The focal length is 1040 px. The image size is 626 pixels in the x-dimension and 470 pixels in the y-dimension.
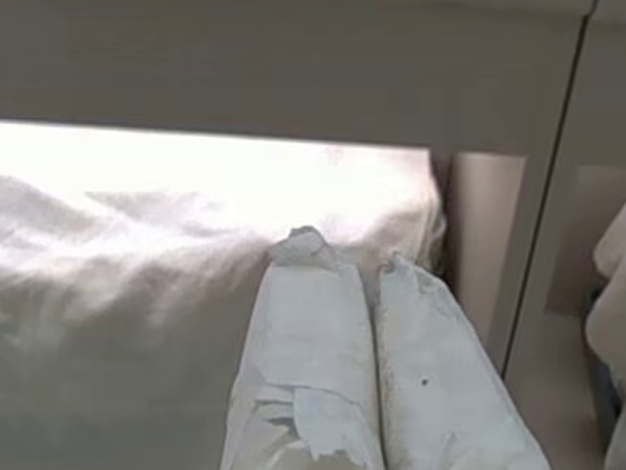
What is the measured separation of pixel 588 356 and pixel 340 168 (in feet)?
1.107

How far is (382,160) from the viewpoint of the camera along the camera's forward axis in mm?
931

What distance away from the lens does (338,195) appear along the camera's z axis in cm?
89.0

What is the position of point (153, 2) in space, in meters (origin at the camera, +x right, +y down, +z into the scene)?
(-0.086, -0.122, 0.574)

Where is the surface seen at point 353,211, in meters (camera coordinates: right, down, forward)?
(0.032, -0.018, 0.873)

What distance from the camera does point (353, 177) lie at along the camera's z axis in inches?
35.93

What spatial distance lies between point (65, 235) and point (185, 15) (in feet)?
1.166

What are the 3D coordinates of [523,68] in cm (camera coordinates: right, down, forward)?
(11.4, -8.9, 58.8)

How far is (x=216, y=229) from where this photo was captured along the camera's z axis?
0.859m

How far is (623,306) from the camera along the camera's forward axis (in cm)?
90.5

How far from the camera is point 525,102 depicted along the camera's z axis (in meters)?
0.602

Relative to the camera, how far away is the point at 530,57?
0.584m

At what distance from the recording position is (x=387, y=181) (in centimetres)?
90.8

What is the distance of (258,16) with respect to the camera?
0.577 m
